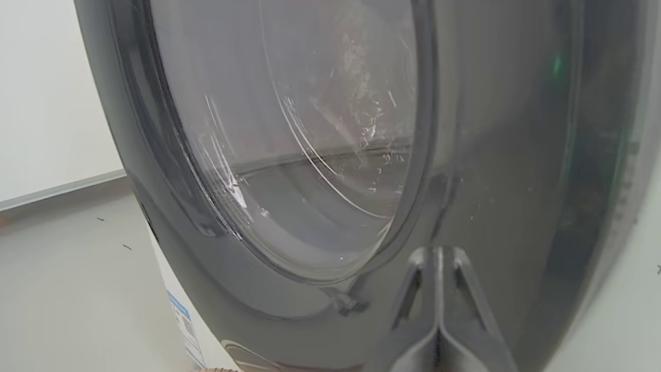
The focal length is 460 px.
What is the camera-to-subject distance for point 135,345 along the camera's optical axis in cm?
63.9

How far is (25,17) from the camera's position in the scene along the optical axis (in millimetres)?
959

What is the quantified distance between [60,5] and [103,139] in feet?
0.818

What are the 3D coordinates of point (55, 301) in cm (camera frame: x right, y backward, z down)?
(-42.6, -77.4, 18.4)

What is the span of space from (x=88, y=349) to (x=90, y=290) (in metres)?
0.176

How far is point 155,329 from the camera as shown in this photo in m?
0.668

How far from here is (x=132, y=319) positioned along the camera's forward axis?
69.9 centimetres

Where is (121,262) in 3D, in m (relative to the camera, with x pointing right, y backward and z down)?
(-0.369, -0.881, 0.141)

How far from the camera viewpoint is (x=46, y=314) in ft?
2.419

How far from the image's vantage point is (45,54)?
0.984 m

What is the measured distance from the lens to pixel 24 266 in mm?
900

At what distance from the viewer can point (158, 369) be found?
0.584m

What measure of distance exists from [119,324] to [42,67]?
1.814 ft

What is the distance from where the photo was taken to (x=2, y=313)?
2.462 ft

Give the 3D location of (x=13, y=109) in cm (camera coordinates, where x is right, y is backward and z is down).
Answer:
(-56.8, -96.1, -13.1)
